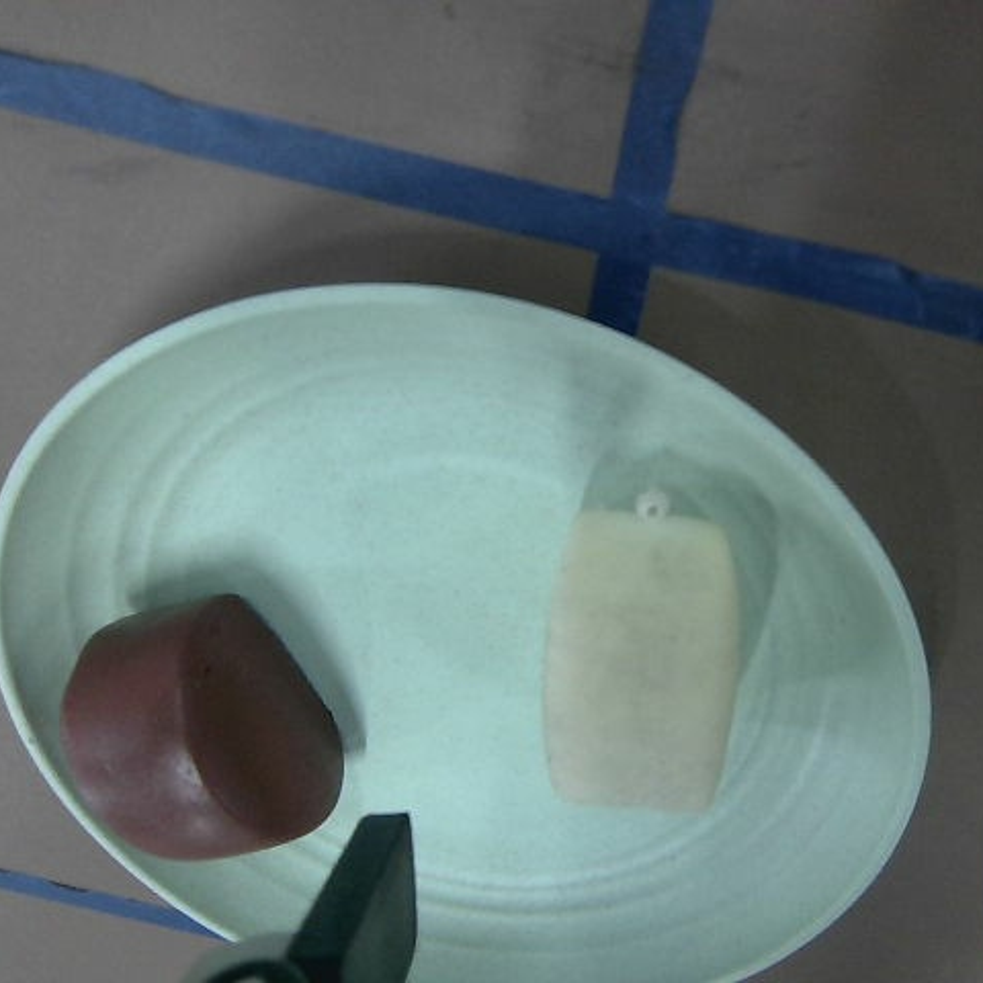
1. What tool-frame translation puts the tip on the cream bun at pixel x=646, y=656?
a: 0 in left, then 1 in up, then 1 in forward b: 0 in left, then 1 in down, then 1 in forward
a: 0 in left, then 1 in up, then 1 in forward
